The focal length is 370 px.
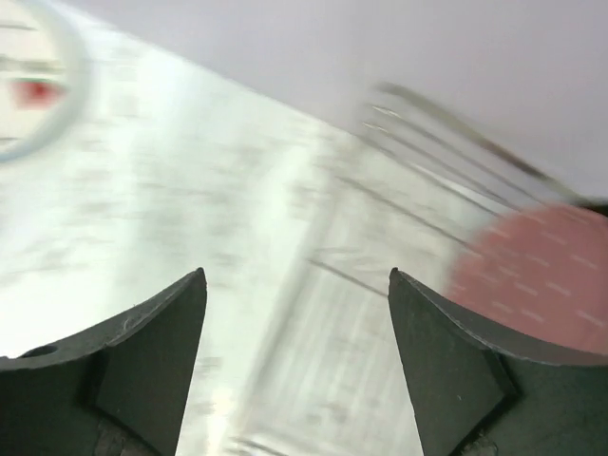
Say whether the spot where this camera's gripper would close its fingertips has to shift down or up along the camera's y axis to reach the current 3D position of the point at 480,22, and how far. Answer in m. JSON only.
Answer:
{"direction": "up", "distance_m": 0.183}

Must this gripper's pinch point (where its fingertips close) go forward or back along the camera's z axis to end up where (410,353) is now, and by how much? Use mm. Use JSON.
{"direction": "back", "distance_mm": 29}

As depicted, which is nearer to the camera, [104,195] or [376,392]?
[104,195]

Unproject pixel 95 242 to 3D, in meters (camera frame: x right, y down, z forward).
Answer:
(-0.213, 0.014, 0.380)

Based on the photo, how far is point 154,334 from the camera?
3.80 inches

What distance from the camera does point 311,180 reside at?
1.510 feet

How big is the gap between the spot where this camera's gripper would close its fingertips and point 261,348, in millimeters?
280

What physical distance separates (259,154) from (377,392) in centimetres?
31.3

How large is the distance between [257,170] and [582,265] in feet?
1.162

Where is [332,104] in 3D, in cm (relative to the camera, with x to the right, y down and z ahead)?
(3.7, -15.0, 44.8)

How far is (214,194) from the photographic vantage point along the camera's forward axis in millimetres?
424

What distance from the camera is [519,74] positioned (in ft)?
1.063

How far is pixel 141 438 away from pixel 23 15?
0.496 metres

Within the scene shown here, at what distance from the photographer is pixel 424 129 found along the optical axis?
0.435 m

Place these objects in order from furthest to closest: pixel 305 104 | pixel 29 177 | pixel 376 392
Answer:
pixel 305 104 → pixel 376 392 → pixel 29 177

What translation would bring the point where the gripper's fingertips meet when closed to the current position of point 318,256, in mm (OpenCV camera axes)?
(21, 11, 293)

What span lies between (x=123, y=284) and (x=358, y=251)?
0.266m

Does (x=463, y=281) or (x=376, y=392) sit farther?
(x=463, y=281)

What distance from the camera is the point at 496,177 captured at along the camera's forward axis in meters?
0.477

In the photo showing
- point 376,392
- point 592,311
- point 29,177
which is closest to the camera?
point 592,311

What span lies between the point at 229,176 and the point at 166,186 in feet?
0.232

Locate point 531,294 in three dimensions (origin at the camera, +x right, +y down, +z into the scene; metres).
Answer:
(0.241, 0.070, 0.387)

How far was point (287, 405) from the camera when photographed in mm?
398

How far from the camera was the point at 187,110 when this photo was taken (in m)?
0.436

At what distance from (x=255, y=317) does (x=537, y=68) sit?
1.170ft

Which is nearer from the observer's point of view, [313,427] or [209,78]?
[313,427]

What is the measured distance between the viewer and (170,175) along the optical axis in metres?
0.415
